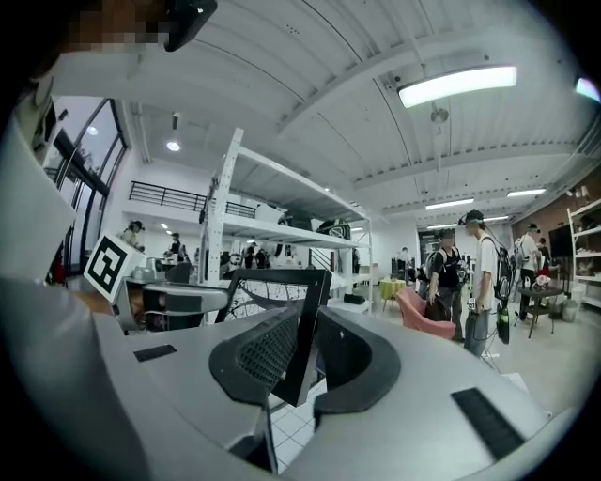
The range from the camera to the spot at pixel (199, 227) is 6197 mm.
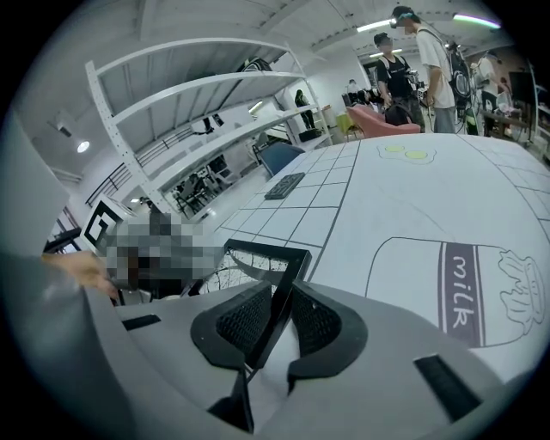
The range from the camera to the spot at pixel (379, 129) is 906 mm.
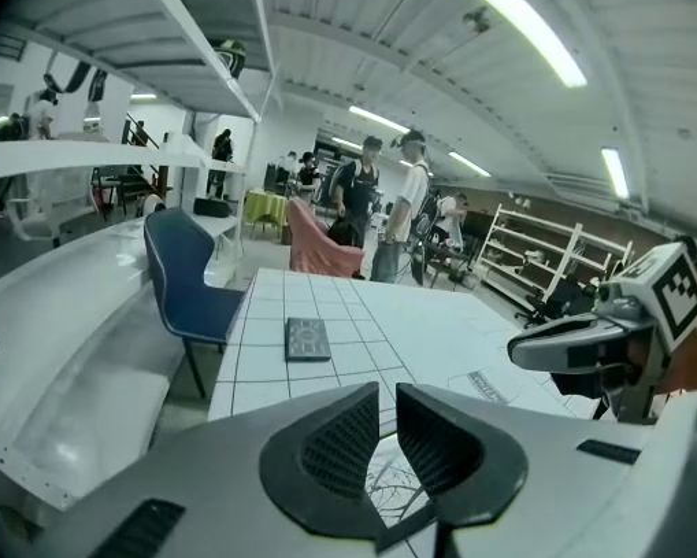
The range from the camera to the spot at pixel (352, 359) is 318 mm.
